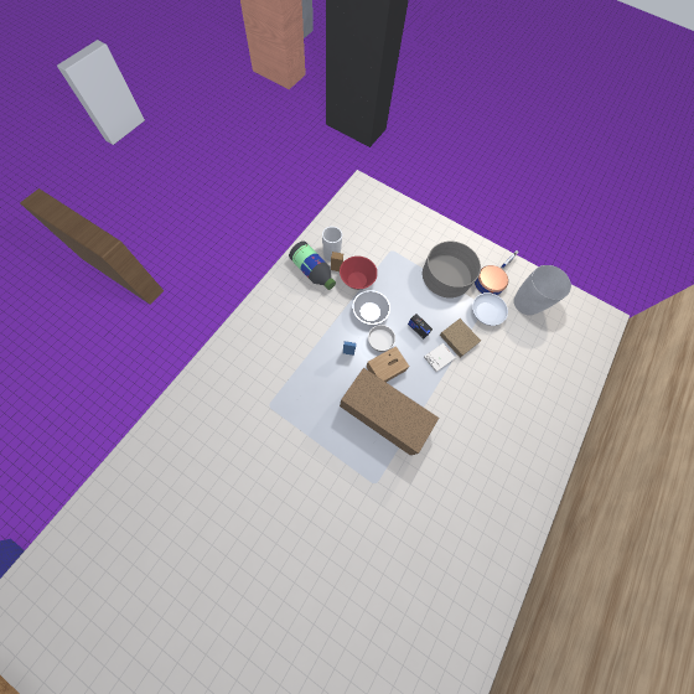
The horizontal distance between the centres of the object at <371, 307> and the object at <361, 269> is 101 millimeters.
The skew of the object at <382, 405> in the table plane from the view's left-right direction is 34°.
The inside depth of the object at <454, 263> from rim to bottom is 59 millimeters.
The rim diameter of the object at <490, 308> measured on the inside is 93 millimeters.
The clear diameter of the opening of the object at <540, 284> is 97 millimeters.
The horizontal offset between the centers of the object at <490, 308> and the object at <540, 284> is 126 millimeters.
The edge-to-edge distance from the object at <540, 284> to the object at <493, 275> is 30 millimeters.
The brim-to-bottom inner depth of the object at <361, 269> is 41 millimeters.
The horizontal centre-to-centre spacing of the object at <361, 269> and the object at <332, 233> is 111 millimeters.
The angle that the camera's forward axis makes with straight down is 21°.
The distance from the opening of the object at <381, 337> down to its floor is 17 millimeters.
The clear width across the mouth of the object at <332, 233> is 47 millimeters.
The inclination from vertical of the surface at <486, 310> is 90°.
